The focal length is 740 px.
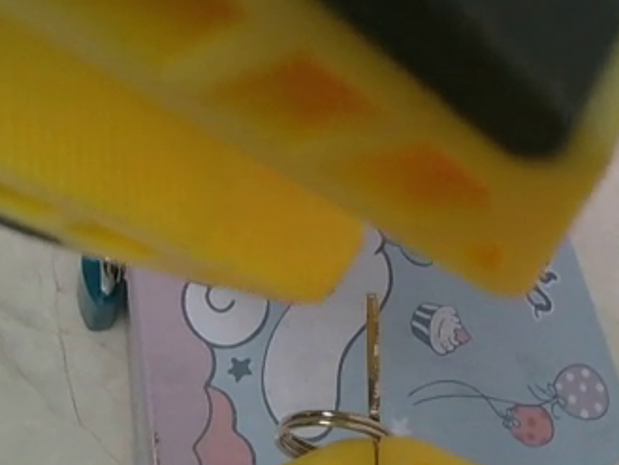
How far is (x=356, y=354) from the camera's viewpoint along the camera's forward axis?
0.189m

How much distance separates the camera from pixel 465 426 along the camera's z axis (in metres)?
0.188

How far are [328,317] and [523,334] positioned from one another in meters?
0.057

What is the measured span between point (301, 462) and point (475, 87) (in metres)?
0.059

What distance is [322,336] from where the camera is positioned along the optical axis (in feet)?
0.620

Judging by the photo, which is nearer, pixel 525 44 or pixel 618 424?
pixel 525 44

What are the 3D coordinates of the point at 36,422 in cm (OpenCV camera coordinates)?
(-8.3, 5.8, 23.3)

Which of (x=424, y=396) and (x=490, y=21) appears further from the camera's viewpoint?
(x=424, y=396)

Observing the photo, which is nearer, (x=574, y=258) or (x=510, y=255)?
(x=510, y=255)

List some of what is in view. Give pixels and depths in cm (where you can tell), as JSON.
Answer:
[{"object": "light-blue cartoon tin", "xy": [525, 369], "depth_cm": 19.9}, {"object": "teal padlock", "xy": [100, 285], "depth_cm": 22.6}, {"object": "key", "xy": [373, 354]}]

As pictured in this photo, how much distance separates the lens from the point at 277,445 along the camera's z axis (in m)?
0.170

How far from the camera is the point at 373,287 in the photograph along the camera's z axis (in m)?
0.198

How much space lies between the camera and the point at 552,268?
21.5 cm

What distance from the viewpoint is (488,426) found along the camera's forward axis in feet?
0.619

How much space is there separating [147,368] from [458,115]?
0.148 meters

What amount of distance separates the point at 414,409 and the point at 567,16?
0.158 metres

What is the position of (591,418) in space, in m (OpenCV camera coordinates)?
(0.077, 0.051, 0.197)

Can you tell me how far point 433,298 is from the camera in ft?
0.660
